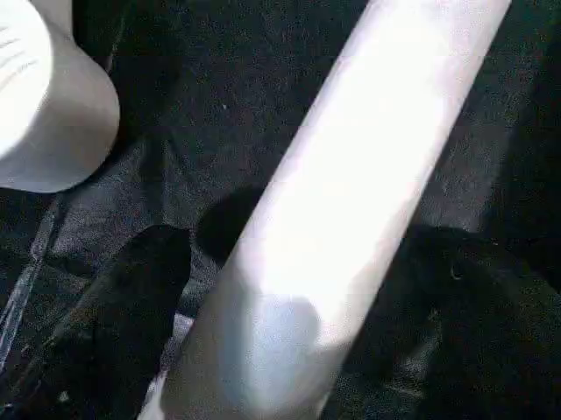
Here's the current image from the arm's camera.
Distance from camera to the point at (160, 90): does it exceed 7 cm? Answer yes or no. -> Yes
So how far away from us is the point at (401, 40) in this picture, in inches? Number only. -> 3.2
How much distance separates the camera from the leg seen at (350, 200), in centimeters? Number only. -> 7.7
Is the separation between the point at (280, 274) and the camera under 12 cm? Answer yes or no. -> Yes
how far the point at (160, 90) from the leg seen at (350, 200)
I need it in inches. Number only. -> 3.5
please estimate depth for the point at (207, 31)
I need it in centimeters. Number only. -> 12.7
